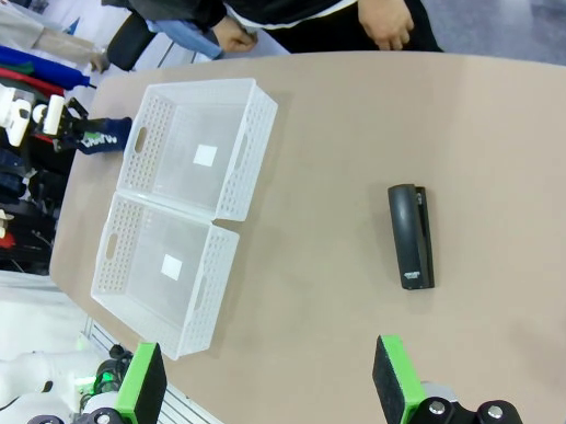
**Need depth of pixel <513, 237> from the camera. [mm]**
386 millimeters

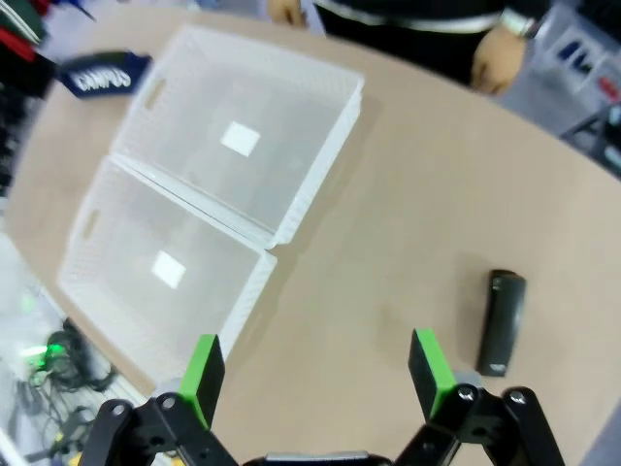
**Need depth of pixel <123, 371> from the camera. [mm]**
482 millimeters

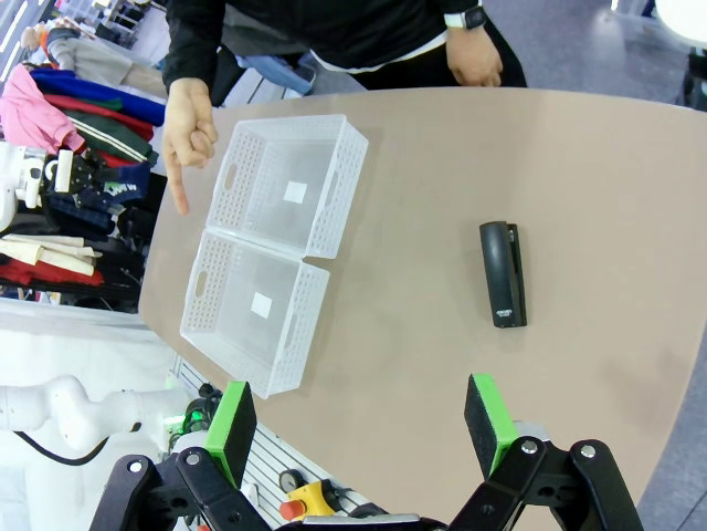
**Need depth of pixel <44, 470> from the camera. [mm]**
1460 millimeters

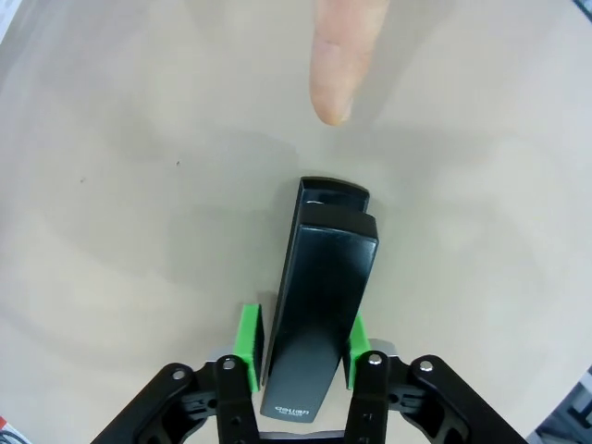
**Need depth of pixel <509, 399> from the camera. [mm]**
187 millimeters

